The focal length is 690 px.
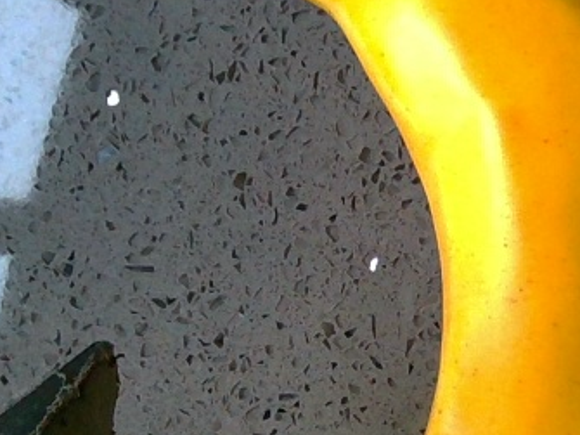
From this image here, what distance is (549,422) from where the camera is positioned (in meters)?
0.09

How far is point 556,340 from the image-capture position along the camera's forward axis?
3.41 inches

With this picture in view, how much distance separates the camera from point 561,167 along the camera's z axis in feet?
0.29

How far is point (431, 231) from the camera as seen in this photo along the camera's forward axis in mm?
127

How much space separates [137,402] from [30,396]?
2.28 inches

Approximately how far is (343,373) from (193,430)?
0.03 meters

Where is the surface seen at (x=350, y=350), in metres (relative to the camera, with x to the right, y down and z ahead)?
(0.012, 0.025, 0.131)

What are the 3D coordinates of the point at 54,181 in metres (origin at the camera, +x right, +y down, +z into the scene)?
(-0.048, -0.008, 0.147)

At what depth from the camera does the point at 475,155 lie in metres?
0.09

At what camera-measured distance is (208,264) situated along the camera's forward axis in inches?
5.44

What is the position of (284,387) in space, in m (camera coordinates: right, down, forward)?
(-0.001, 0.033, 0.135)

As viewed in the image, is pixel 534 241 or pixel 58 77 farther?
pixel 58 77

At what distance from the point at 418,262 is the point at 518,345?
0.134 ft

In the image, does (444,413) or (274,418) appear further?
(274,418)

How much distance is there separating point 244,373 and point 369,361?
0.03m

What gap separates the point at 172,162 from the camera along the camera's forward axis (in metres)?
0.14

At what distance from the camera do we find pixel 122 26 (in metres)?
0.14

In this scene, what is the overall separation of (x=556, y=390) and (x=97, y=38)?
110mm

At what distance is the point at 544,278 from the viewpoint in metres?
0.09

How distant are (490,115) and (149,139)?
7.4cm
